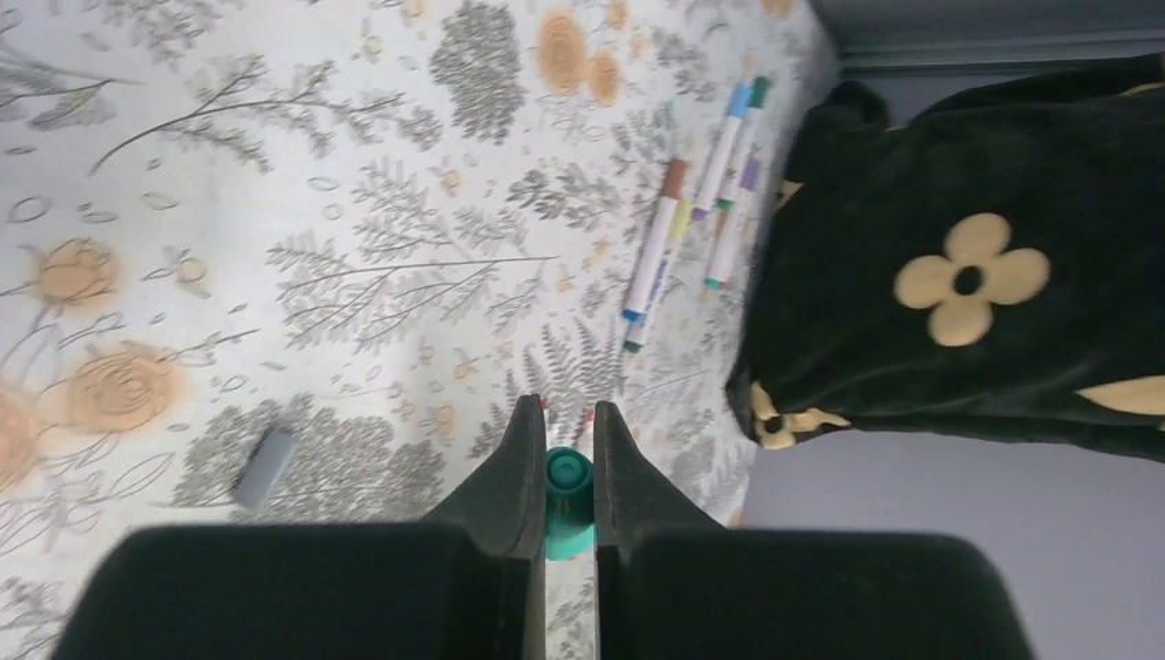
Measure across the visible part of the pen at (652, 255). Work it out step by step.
True size ≈ 12.2 cm
Edges: (632, 319), (682, 160)
Apparent size = √((682 − 632)² + (319 − 160)²) = 167 px
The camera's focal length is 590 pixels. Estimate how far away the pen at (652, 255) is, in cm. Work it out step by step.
Distance from the camera = focal length × true size ÷ apparent size = 590 × 12.2 ÷ 167 = 43.1 cm
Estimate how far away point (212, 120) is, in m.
0.190
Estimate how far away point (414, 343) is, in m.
0.278
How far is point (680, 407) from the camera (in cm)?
54.1
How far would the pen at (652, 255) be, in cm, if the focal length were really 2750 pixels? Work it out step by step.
Distance from the camera = focal length × true size ÷ apparent size = 2750 × 12.2 ÷ 167 = 200.9 cm
